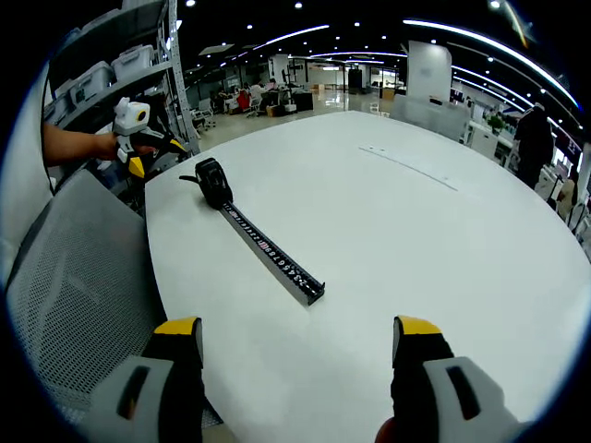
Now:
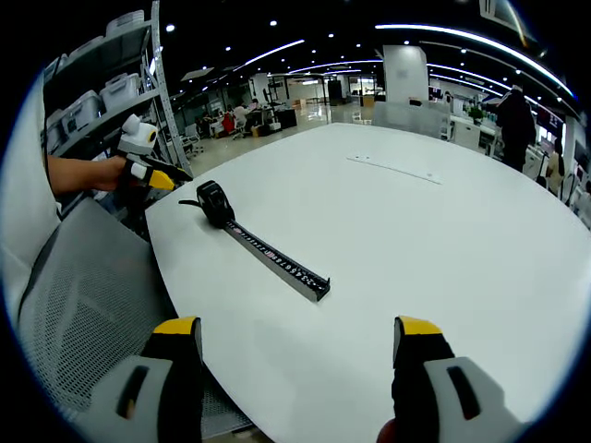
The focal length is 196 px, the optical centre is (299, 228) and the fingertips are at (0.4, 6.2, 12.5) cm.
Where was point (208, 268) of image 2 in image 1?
[198, 252]
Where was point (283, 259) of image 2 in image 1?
[276, 253]
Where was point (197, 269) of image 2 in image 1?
[187, 253]
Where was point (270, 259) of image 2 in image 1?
[262, 251]
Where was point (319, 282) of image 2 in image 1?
[313, 285]
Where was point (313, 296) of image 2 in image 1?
[304, 300]
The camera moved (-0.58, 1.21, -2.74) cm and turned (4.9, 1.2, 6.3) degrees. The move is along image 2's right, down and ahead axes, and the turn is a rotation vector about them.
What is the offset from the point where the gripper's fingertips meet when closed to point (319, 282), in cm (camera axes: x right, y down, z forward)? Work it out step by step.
In image 1: (313, 285)
Lens distortion: small
Without the rotation = (313, 285) rotated by (-4.9, -1.2, -6.3) degrees = (317, 302)
Disparity in y = 302 - 282 = 20 px
Pixels from centre = 302 - 228 = 74 px
Depth = (focal length * move down - pixels from centre * move ahead) / disparity = (196 * 1.21 - 74 * (-2.74)) / 20 = (237.16 - (-202.76)) / 20 = 439.92 / 20 = 22.0 cm
Right of the camera ~ 2.4 cm
Down from the camera ~ 6.4 cm
Offset = (right, down, depth) - fingertips = (2.4, 6.4, 22.0) - (0.4, 6.2, 12.5) = (2.0, 0.2, 9.5) cm
Is that point where the fingertips would close? no
